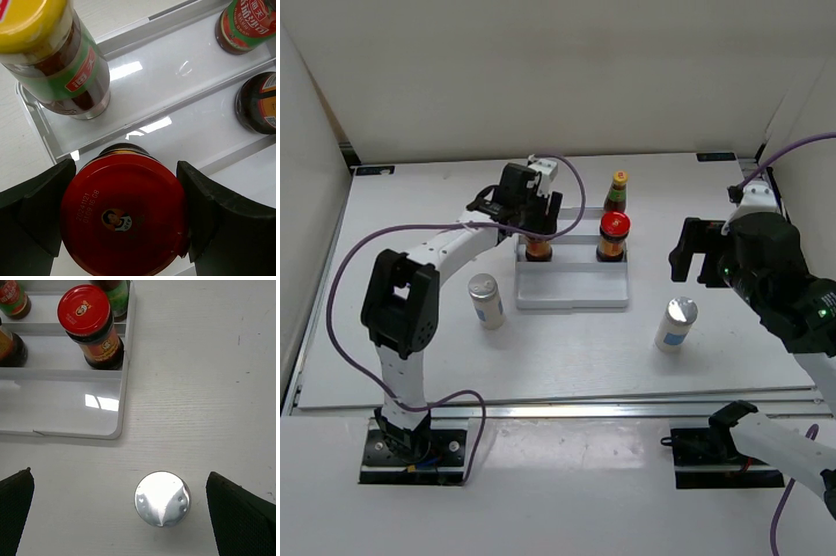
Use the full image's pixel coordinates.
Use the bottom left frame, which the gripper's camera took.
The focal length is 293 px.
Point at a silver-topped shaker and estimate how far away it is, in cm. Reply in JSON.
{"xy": [162, 499], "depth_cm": 29.4}
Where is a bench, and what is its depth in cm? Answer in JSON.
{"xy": [265, 374], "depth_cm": 44.7}
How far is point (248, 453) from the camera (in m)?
0.43
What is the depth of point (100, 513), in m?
0.46
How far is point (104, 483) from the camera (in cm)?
46.1
